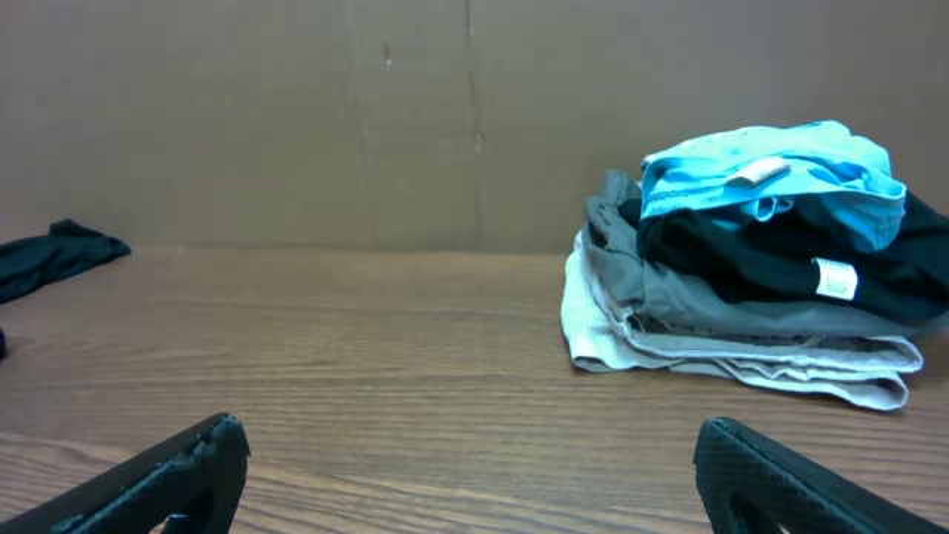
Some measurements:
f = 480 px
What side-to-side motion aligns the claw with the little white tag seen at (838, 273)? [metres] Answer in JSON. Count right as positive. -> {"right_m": 0.280}
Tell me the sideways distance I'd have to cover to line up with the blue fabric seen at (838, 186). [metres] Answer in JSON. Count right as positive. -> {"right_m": 0.271}
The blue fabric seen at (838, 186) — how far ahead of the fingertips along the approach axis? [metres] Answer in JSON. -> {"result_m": 0.276}
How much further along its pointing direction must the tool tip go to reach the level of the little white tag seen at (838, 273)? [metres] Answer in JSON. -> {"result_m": 0.259}
